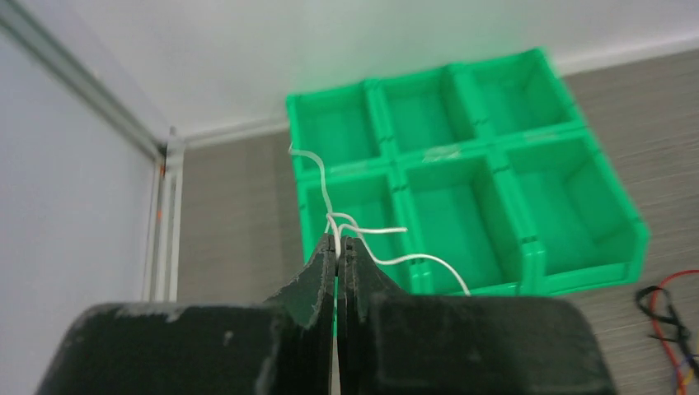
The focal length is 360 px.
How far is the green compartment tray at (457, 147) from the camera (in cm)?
43.8
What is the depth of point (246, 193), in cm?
52.5
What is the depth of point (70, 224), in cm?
41.2
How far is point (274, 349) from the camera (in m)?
0.03
